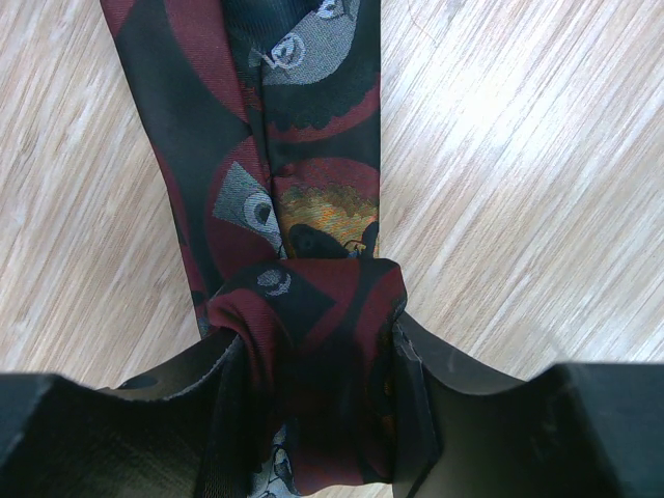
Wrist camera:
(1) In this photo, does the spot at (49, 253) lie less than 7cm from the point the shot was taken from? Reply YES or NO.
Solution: NO
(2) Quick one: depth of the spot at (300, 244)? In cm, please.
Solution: 14.5cm, roughly.
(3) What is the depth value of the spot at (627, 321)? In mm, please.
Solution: Somewhere near 162mm.
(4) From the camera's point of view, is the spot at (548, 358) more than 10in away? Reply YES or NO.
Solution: NO
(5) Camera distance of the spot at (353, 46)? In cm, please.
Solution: Roughly 13.2cm.
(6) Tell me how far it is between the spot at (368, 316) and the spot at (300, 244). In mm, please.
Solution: About 44mm, straight-line.
